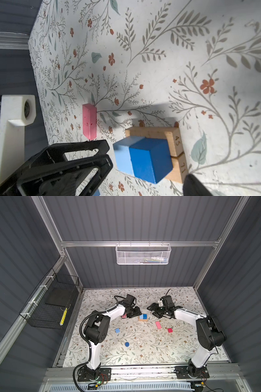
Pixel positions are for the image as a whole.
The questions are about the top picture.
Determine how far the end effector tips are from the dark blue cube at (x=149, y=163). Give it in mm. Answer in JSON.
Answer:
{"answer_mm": 53}
